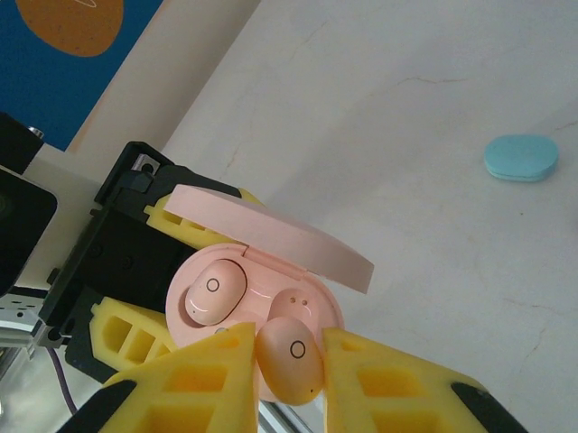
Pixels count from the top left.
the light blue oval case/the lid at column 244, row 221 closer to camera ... the lid
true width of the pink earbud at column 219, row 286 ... 22 mm
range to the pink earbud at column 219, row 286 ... 107 mm
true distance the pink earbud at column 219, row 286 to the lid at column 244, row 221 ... 27 mm
